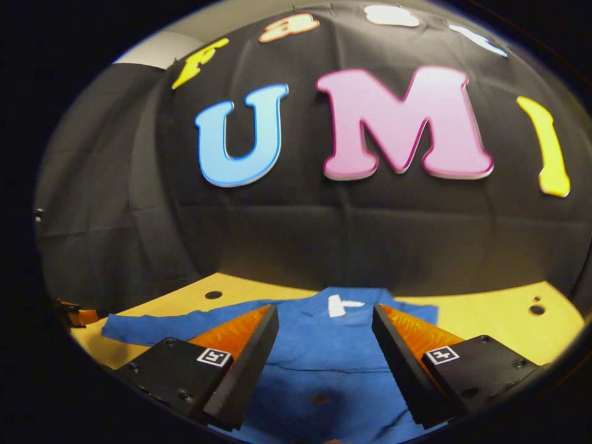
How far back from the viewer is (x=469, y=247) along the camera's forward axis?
302 millimetres

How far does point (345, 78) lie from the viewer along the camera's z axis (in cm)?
32.2

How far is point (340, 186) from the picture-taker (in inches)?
15.56

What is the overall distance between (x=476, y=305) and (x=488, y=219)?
231mm

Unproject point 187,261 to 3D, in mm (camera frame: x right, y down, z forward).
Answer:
(-432, 171, 681)

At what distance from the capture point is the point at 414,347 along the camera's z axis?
6.8 centimetres

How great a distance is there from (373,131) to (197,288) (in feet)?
2.206

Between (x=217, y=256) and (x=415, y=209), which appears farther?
(x=217, y=256)

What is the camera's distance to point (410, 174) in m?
0.324

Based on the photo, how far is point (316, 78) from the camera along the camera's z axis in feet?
1.144

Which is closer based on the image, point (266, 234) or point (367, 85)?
point (367, 85)

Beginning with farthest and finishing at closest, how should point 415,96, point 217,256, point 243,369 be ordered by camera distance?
1. point 217,256
2. point 415,96
3. point 243,369

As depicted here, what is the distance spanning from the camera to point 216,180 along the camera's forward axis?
52.5 cm

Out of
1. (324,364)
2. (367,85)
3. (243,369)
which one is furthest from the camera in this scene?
(367,85)

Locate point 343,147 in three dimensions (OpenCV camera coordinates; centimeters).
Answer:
(9.2, -17.4, 36.7)

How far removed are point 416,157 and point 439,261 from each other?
0.259 m

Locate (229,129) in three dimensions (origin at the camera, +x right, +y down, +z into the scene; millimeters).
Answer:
(-194, -289, 474)

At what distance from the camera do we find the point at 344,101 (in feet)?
1.106

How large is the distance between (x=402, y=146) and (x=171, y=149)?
2.454 ft

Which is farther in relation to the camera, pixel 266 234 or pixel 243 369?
pixel 266 234

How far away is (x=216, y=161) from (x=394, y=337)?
1.905ft

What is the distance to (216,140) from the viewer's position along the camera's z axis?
49.6 cm

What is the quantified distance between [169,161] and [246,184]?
40.0 cm
